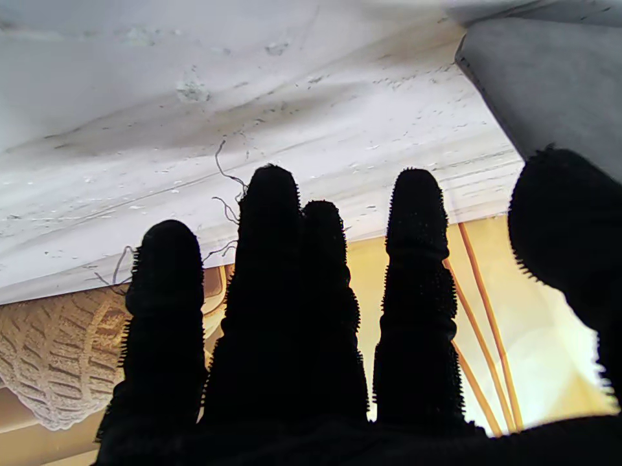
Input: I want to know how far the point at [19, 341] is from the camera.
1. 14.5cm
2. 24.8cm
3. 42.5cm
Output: 3
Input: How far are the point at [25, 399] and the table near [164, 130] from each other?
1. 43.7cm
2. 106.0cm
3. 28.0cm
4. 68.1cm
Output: 1
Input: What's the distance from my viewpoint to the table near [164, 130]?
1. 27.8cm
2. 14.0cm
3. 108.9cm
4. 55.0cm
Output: 2
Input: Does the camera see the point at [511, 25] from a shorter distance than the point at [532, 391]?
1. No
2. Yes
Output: 2
